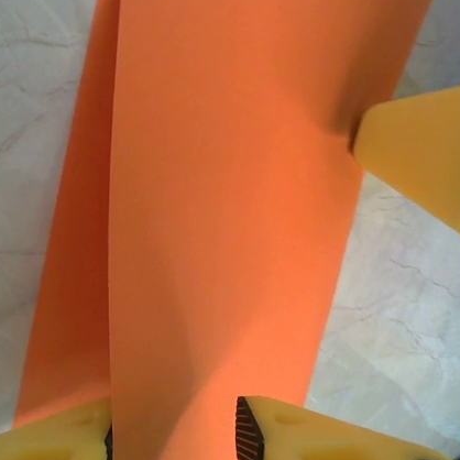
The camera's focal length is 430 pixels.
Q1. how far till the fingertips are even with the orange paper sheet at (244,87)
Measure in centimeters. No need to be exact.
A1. 4 cm

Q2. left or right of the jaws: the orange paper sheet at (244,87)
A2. Right

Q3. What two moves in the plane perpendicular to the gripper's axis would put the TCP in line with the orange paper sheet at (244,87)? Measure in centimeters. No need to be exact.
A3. Right: 1 cm; up: 6 cm

